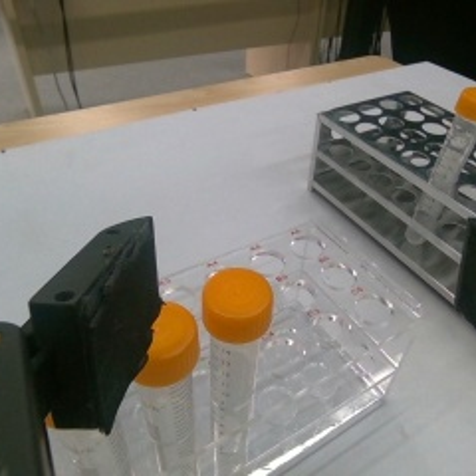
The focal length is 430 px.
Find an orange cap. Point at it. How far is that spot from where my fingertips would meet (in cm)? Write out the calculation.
Where the fingertips would meet: at (302, 245), depth ≈ 11.2 cm
Orange cap: at (237, 292), depth ≈ 12.5 cm
Forward = object depth − fingertip depth = 12.5 − 11.2 = 1.3 cm
Right of the fingertips ≈ -1.8 cm
Down from the fingertips ≈ 1.4 cm
Distance = √(forward² + right² + down²) = √(1.3² + (-1.8)² + 1.4²) = 2.6 cm
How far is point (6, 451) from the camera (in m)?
0.045
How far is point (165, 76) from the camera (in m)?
2.239
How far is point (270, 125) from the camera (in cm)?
47.3
